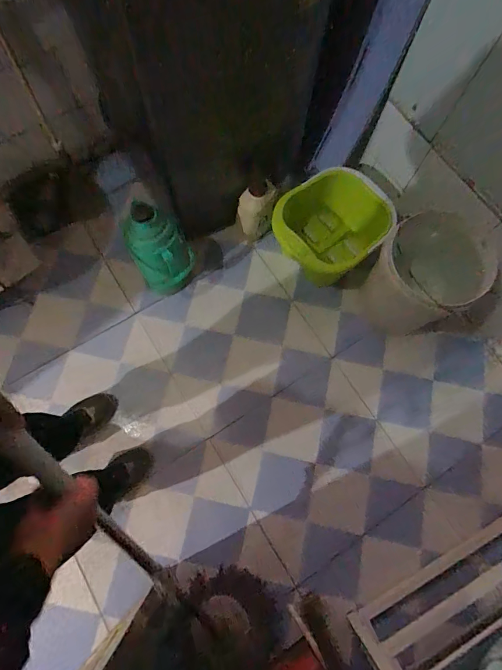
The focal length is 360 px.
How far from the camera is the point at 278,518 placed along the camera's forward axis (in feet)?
3.70

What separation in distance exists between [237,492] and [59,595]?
0.57 meters

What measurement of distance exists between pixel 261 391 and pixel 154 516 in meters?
0.50

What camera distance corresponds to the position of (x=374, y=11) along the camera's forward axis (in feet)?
3.05

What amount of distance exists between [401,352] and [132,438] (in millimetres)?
945

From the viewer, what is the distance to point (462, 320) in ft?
4.10

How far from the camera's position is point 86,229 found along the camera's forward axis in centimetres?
132.8

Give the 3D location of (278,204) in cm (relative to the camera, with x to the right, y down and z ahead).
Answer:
(9.6, -45.3, 126.6)

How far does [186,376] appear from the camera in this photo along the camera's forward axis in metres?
1.24

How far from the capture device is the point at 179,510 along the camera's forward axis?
112.1 centimetres

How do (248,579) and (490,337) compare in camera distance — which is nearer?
(248,579)

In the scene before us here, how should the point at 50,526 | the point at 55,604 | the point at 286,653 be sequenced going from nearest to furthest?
the point at 50,526
the point at 286,653
the point at 55,604

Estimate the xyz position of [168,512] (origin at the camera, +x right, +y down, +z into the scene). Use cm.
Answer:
(-25.2, 54.2, 111.4)

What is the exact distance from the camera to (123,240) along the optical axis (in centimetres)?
134.5

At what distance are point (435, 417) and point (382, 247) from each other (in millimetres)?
589

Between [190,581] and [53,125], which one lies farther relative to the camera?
[53,125]

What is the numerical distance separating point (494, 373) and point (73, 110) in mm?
1619

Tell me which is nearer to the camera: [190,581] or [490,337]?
[190,581]

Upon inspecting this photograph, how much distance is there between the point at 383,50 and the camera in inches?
40.45

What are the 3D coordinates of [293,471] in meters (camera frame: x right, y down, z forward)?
(0.135, 0.437, 1.166)

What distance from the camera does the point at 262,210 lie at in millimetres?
1286

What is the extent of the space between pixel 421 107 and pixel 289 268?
2.012 ft

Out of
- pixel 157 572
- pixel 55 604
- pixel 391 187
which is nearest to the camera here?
pixel 157 572
